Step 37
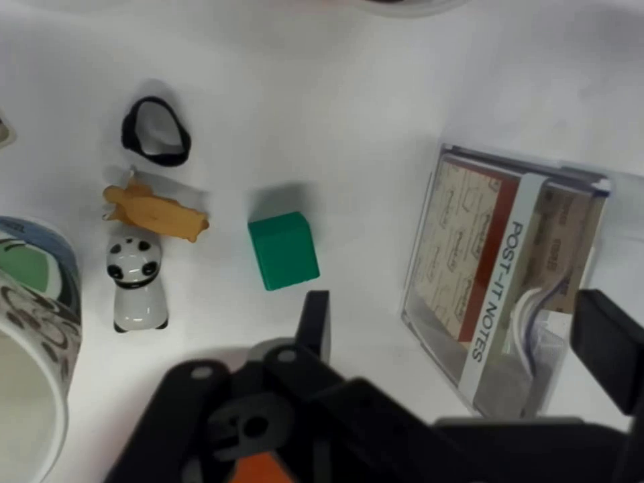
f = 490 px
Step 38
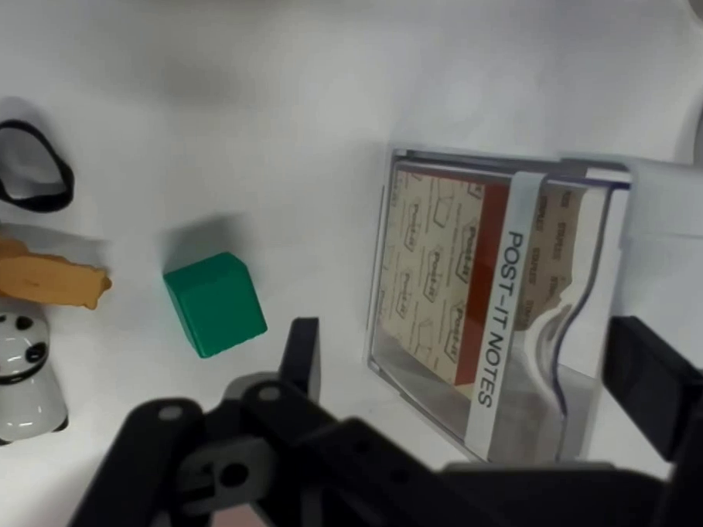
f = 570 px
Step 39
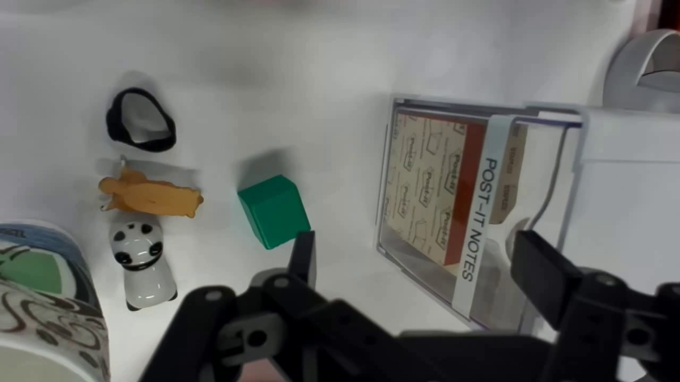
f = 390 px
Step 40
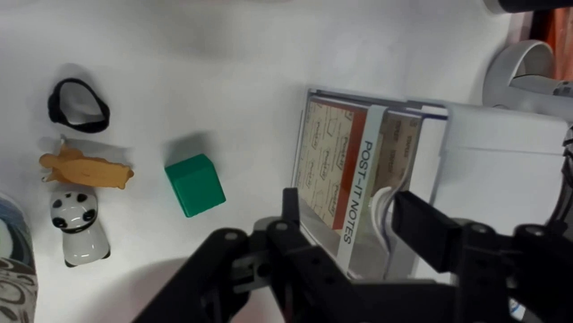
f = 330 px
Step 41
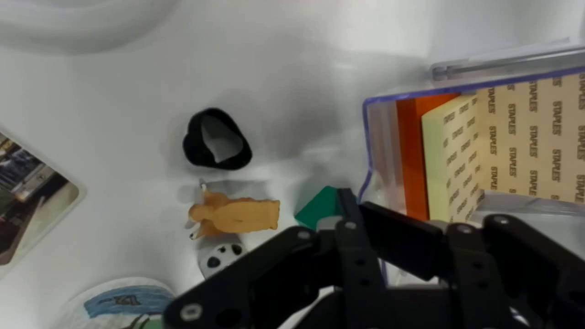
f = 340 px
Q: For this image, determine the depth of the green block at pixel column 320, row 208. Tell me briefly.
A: It's about 19.5 cm away.
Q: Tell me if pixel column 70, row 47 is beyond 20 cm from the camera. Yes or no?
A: No.
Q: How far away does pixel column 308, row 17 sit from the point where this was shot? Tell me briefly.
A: Estimated at 18.4 cm.
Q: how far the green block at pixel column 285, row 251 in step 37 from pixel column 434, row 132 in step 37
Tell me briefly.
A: They're about 11.2 cm apart.
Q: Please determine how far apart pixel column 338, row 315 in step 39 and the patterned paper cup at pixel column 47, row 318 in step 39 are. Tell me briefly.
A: Estimated: 10.4 cm.
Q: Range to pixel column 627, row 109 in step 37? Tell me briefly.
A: 30.7 cm.
